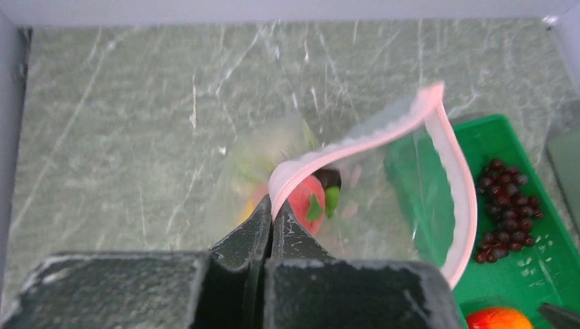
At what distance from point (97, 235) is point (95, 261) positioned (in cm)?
50.6

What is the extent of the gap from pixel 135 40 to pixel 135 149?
22.0 cm

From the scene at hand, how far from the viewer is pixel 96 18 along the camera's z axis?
0.542 meters

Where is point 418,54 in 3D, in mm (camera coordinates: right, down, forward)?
(276, -239, 626)

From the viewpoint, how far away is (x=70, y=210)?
456mm

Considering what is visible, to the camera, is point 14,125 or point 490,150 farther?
point 490,150

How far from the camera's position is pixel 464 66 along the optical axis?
2.075 feet

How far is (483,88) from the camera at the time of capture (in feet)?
2.045

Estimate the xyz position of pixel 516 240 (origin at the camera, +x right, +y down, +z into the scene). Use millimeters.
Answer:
(374, 121, 479)

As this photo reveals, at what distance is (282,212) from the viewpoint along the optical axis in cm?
11.7

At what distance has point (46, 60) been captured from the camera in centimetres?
52.1

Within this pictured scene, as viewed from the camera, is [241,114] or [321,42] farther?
[321,42]

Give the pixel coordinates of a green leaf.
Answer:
(314,208)

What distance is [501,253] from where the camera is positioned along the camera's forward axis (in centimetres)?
47.8

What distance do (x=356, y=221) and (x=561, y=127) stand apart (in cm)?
50.8

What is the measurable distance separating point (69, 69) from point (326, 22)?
499mm

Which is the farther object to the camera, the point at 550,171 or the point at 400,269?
the point at 550,171

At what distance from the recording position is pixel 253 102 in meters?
0.546
